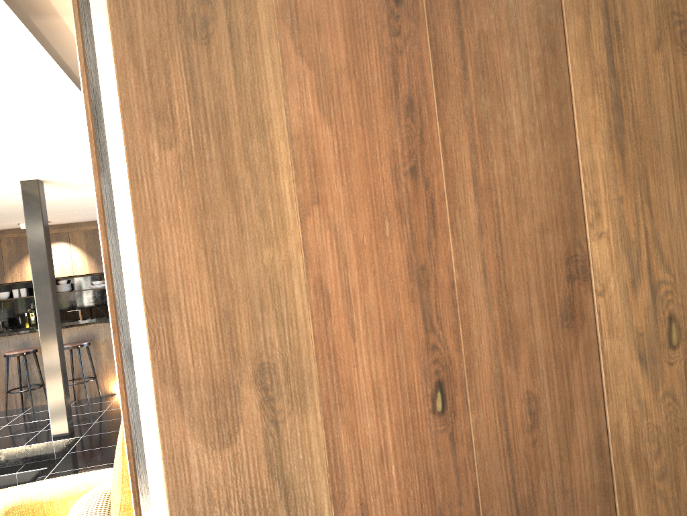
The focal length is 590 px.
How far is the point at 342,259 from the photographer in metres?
1.15

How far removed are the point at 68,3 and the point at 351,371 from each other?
2883 mm

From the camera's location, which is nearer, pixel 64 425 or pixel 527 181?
pixel 527 181

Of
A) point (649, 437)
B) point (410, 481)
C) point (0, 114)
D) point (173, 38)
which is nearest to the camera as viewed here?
point (173, 38)

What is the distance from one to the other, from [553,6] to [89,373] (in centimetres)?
820

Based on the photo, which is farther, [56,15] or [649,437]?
[56,15]

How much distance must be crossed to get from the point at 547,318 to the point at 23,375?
27.5 ft

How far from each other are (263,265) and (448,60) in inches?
21.8

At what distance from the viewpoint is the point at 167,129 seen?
1.09 metres

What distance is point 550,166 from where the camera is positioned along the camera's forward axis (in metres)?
1.24

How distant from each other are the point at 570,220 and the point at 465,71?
38 centimetres

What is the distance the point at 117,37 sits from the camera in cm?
108

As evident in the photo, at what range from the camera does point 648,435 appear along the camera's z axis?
1277 mm

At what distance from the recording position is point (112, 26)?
3.53 ft

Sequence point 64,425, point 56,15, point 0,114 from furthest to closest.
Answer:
1. point 64,425
2. point 0,114
3. point 56,15

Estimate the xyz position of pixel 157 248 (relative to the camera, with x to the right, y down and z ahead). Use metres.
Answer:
(-0.34, -0.03, 1.09)

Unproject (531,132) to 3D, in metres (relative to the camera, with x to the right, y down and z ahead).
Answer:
(0.39, -0.28, 1.23)

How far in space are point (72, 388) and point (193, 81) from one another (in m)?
8.06

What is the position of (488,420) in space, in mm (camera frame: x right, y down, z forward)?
(295, 313, 1210)

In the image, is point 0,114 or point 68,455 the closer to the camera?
point 0,114

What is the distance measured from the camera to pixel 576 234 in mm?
1248

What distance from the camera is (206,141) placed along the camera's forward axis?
3.63ft

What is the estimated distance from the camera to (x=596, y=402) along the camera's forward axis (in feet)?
4.12
